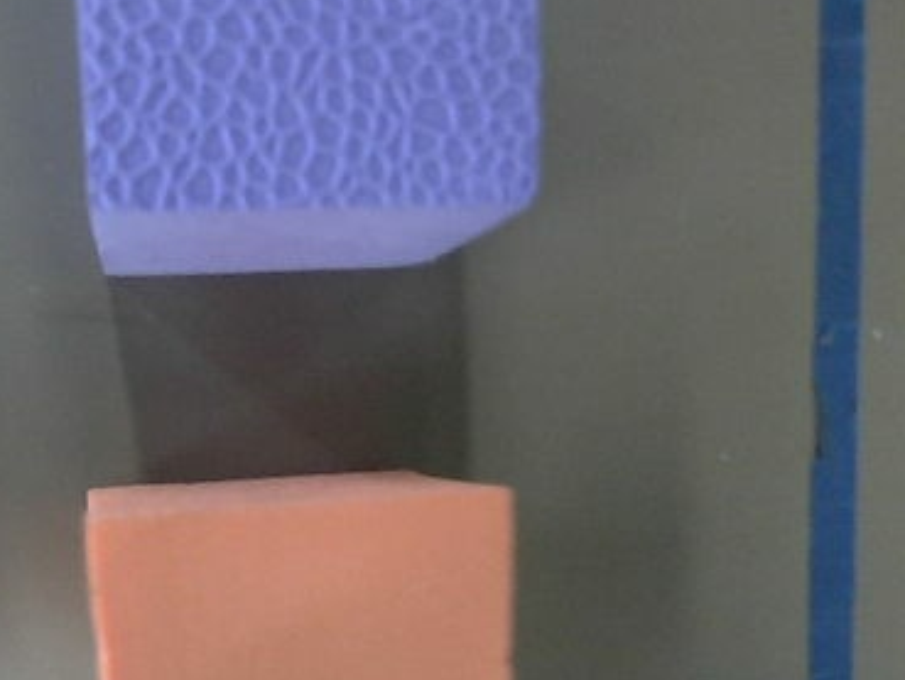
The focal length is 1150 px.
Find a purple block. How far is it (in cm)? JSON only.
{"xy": [315, 92], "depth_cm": 14.6}
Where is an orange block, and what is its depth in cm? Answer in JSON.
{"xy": [302, 632], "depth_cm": 15.7}
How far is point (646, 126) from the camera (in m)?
0.219
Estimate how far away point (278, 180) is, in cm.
14.7
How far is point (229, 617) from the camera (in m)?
0.155
